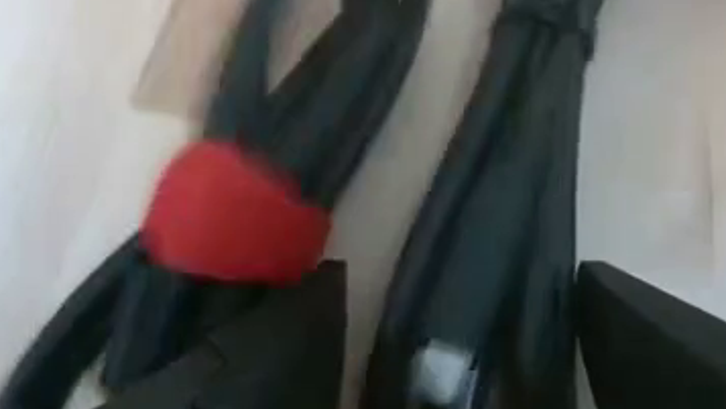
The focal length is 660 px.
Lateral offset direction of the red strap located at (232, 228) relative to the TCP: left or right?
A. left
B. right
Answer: A
